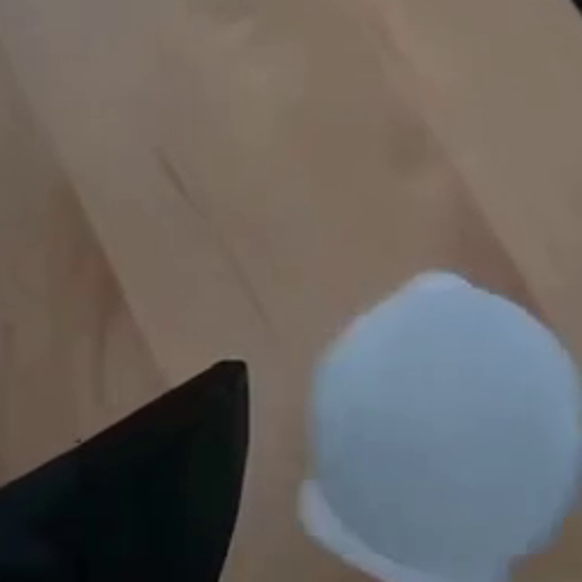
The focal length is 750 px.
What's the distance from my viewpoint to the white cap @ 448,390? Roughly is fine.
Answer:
It's 0.11 m away.
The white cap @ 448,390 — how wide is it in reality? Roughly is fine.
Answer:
Maybe 0.04 m.
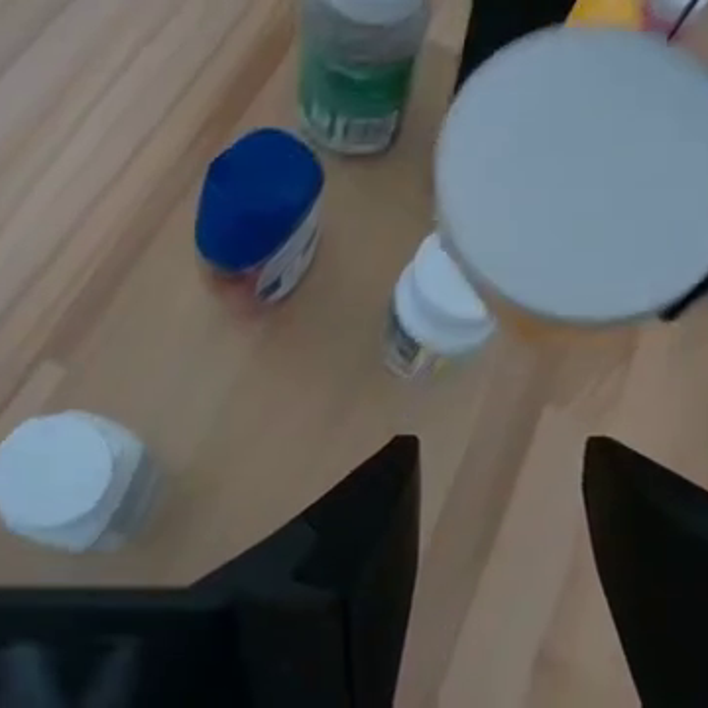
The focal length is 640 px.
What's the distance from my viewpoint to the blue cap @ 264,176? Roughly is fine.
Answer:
It's 0.26 m away.
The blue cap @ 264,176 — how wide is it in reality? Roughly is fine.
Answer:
Maybe 0.04 m.
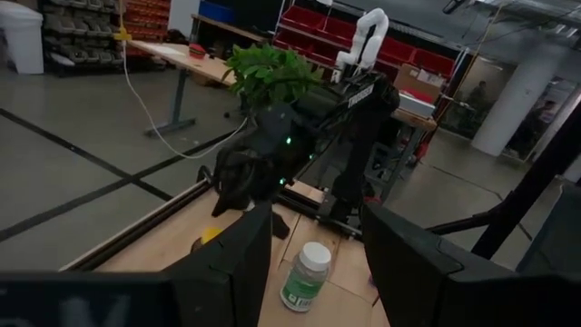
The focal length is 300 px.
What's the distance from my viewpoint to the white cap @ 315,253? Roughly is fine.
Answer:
It's 0.48 m away.
